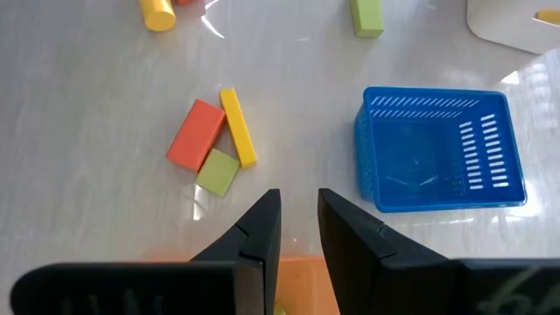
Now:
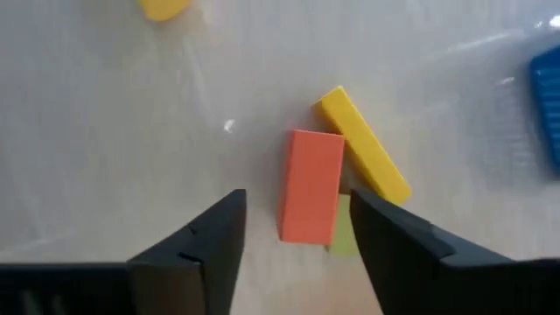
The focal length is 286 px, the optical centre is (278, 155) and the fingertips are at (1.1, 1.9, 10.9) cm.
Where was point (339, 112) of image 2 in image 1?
[226, 100]
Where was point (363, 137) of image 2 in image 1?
[236, 117]
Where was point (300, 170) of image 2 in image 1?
[192, 120]
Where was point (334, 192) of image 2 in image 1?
[207, 140]
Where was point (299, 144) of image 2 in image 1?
[197, 106]
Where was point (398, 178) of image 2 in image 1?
[250, 147]
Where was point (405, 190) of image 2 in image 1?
[252, 156]
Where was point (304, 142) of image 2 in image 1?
[200, 106]
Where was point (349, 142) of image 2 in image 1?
[227, 117]
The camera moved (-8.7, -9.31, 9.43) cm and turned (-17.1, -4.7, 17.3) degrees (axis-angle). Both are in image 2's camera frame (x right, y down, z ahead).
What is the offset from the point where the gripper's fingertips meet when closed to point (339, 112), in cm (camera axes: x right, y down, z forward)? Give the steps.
Match in image 1: (226, 100)
Lens distortion: small
Without the rotation = (226, 100) rotated by (17.1, 4.7, -17.3) degrees = (217, 23)
Disparity in x = 217 - 339 = -122 px
Pixels from centre = 217 - 278 = -61 px
Depth = (focal length * move right - pixels from centre * move ahead) / disparity = (286 * (-8.7) - (-61) * 9.43) / (-122) = (-2488.2 - (-575.23)) / (-122) = -1912.97 / (-122) = 15.7 cm
Right of the camera = (x - centre x) * depth / focal length = (339 - 278) * 15.7 / 286 = 3.3 cm
Down from the camera = (y - centre y) * depth / focal length = (112 - 155) * 15.7 / 286 = -2.4 cm
Offset = (right, down, depth) - fingertips = (3.3, -2.4, 15.7) - (1.1, 1.9, 10.9) = (2.2, -4.3, 4.8) cm
Would closing now pinch that exact spot? no
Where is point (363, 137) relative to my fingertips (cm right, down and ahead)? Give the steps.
Match in image 1: (236, 117)
Lens distortion: small
Without the rotation = (236, 117) rotated by (17.1, 4.7, -17.3) degrees = (234, 38)
Disparity in x = 234 - 363 = -129 px
Pixels from centre = 234 - 278 = -44 px
Depth = (focal length * move right - pixels from centre * move ahead) / disparity = (286 * (-8.7) - (-44) * 9.43) / (-129) = (-2488.2 - (-414.92)) / (-129) = -2073.28 / (-129) = 16.1 cm
Right of the camera = (x - centre x) * depth / focal length = (363 - 278) * 16.1 / 286 = 4.8 cm
Down from the camera = (y - centre y) * depth / focal length = (137 - 155) * 16.1 / 286 = -1.0 cm
Offset = (right, down, depth) - fingertips = (4.8, -1.0, 16.1) - (1.1, 1.9, 10.9) = (3.7, -2.9, 5.2) cm
Would closing now pinch that exact spot? no
